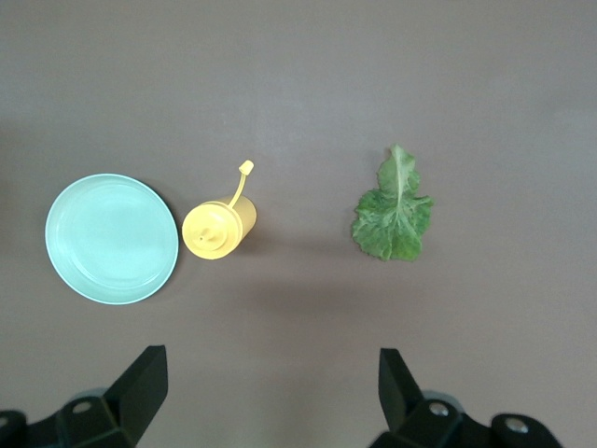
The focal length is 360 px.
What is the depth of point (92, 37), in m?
0.52
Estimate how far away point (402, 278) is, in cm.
57.1
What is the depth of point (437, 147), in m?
0.54
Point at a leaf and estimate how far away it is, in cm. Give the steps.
Location: (390, 224)
Edge pixels: (374, 256), (417, 171)
Apparent span = sqrt((417 - 374)^2 + (256 - 171)^2) = 95 px
Real span ≈ 14.1 cm
Depth = focal length * real span / apparent span = 360 * 14.1 / 95 = 53.4 cm
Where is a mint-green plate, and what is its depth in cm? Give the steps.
Location: (110, 229)
Edge pixels: (46, 238), (177, 238)
Apparent span = 177 - 46 = 131 px
Real span ≈ 19.5 cm
Depth = focal length * real span / apparent span = 360 * 19.5 / 131 = 53.6 cm
